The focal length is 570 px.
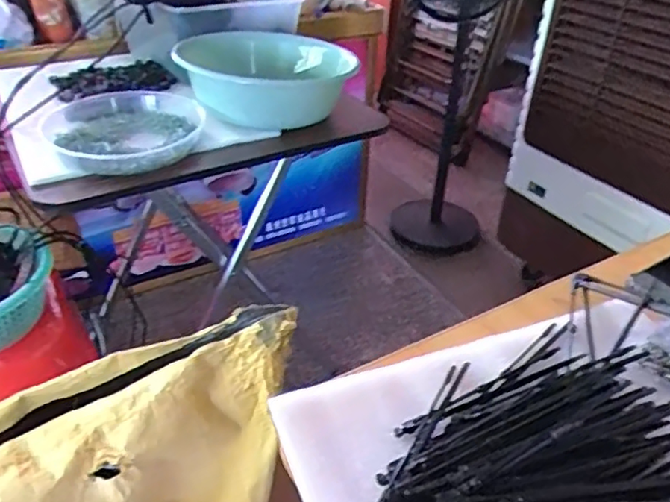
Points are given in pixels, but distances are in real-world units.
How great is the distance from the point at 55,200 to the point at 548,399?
0.680 metres

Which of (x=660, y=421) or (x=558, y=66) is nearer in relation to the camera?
(x=660, y=421)

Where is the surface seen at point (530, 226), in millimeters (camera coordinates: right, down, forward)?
(528, -66, 1545)

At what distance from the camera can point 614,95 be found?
1246 mm

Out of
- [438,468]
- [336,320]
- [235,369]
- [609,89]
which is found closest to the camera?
[438,468]

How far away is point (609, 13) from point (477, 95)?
103.4 centimetres

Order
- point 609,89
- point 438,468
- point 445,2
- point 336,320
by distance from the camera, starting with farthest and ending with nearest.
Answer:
1. point 445,2
2. point 336,320
3. point 609,89
4. point 438,468

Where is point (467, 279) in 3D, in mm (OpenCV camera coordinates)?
(440, 94, 1907)

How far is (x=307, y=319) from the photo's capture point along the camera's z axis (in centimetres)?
164.0

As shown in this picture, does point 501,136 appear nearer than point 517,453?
No

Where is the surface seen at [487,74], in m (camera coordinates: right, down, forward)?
(0.583, -0.672, 2.191)

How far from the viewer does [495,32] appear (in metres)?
2.135

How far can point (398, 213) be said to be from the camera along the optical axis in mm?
1960

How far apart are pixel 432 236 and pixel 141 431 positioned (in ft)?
4.642

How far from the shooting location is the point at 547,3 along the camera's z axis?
1320 mm

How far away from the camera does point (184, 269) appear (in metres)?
1.729

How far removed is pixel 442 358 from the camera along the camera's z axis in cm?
49.1

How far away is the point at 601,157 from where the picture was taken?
1329mm

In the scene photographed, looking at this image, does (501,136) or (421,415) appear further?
(501,136)

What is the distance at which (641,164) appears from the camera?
1.265 meters

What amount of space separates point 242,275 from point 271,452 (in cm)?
98.6

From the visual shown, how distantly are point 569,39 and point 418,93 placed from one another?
4.225 feet

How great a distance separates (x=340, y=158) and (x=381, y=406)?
134.7cm
